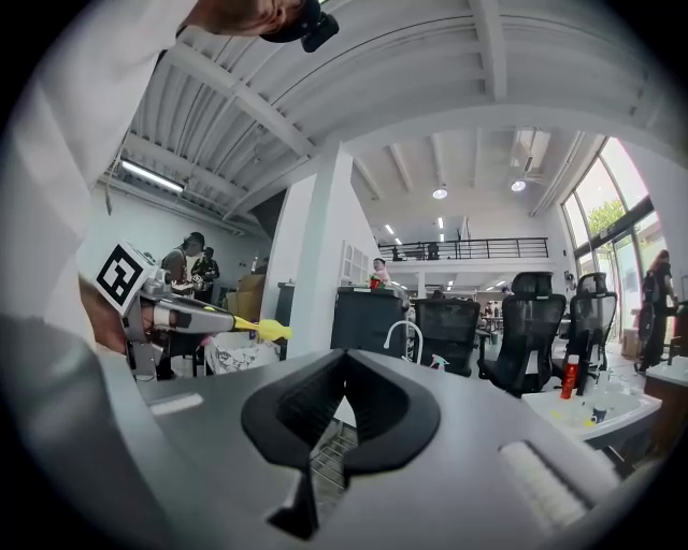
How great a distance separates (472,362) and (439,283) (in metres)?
5.126

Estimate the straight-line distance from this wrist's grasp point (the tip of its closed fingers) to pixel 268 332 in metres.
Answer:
0.175

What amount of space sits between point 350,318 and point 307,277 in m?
0.440

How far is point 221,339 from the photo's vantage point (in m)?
1.053

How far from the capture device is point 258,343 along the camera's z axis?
46.62 inches

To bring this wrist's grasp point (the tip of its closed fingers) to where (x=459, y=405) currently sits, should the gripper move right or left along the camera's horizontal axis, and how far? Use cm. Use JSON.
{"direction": "right", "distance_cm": 5.0}

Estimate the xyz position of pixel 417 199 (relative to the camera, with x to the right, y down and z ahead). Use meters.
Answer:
(2.617, -2.670, 5.552)

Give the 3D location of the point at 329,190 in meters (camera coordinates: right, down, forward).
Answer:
(-0.143, -0.618, 1.182)

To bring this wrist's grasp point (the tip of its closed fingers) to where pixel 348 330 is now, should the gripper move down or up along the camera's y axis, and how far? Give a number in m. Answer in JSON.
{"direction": "down", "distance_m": 0.399}

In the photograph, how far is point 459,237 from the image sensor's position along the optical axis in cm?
507.6

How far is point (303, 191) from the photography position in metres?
2.123

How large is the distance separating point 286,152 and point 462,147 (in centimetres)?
457.3

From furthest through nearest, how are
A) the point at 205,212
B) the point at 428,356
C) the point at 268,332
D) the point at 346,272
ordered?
1. the point at 205,212
2. the point at 346,272
3. the point at 428,356
4. the point at 268,332

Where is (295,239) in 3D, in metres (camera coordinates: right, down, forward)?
(-0.685, -0.406, 2.030)

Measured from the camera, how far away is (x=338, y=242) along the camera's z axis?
49.83 inches

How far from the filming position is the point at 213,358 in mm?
818

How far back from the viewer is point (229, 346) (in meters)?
1.082

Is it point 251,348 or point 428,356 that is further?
point 428,356

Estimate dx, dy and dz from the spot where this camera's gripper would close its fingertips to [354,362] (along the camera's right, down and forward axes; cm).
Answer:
(1.1, 0.5, -1.2)

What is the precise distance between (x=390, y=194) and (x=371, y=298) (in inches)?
230.04

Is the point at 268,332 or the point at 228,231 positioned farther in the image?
the point at 228,231

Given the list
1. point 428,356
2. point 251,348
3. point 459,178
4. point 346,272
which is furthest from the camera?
point 459,178

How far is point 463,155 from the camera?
3.441 meters

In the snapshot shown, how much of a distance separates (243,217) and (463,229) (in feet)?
22.016

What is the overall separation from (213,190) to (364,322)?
11.951ft

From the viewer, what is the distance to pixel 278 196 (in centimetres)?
229.6

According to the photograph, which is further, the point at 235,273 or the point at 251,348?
the point at 235,273
